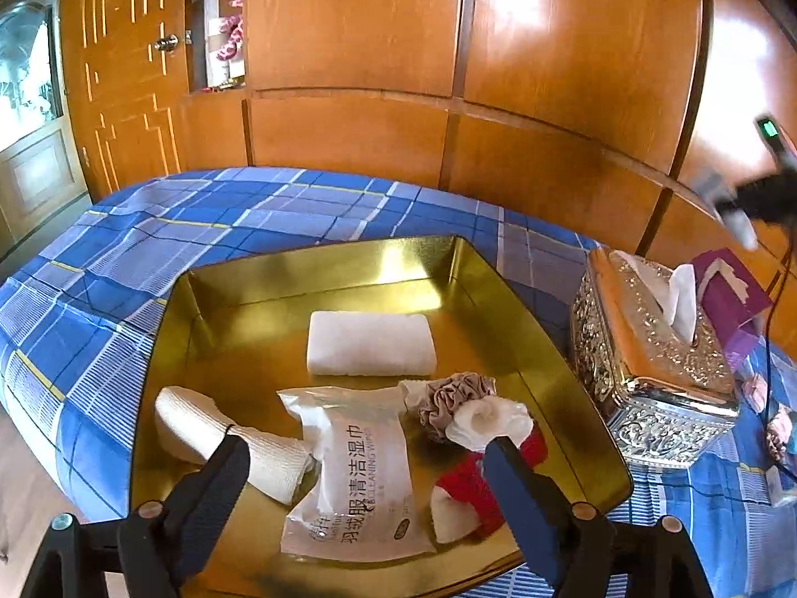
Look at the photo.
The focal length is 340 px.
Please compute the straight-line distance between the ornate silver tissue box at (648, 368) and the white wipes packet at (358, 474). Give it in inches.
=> ~7.0 in
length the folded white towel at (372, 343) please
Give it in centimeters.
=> ~9.7 cm
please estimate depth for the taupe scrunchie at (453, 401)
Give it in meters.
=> ~0.199 m
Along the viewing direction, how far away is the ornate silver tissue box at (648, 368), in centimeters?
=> ~15.2 cm
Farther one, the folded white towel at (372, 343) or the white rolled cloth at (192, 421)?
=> the folded white towel
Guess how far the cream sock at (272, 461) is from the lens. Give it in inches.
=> ~6.5 in
